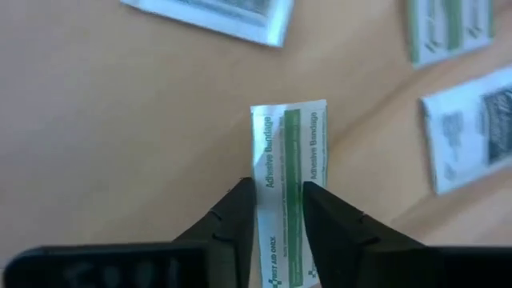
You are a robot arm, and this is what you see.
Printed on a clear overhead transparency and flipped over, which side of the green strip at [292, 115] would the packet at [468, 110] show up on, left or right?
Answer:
left
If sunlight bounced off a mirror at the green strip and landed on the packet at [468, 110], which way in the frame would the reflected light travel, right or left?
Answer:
right
